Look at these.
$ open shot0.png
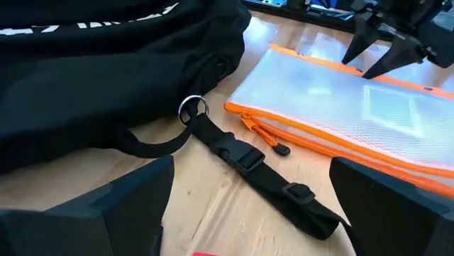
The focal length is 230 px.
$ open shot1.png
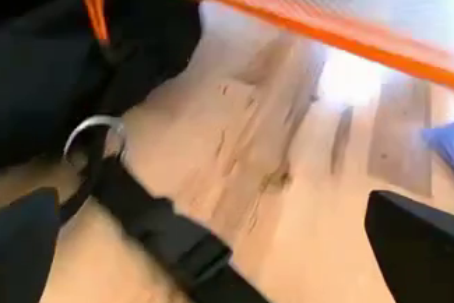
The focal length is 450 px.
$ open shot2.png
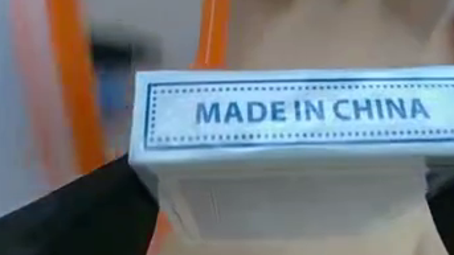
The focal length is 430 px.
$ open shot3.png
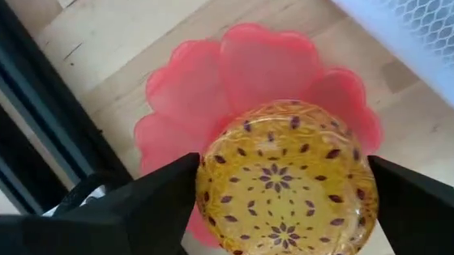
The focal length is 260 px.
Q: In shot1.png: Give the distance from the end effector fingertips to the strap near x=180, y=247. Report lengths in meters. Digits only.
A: 0.120
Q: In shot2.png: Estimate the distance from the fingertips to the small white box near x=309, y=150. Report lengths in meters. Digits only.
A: 0.036
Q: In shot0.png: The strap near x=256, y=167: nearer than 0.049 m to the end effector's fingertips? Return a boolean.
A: False
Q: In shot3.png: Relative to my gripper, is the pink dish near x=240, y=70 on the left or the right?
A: left
